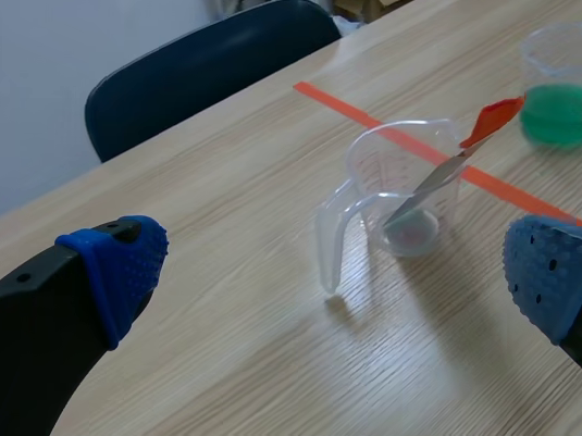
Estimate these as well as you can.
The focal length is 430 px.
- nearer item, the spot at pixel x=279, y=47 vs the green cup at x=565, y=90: The green cup at x=565, y=90.
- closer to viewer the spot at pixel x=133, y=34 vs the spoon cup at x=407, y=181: The spoon cup at x=407, y=181.
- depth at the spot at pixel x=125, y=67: 622 mm.
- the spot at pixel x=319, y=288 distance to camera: 362 mm.
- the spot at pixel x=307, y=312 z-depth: 348 mm.
